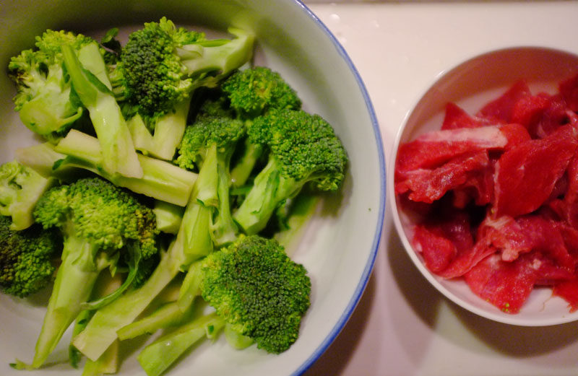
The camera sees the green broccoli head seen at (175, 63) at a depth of 244 mm.
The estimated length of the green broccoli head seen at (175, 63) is 68 mm.
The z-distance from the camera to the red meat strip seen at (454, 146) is 261 mm.
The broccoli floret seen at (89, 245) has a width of 55 mm.
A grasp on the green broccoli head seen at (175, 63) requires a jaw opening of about 41 mm.
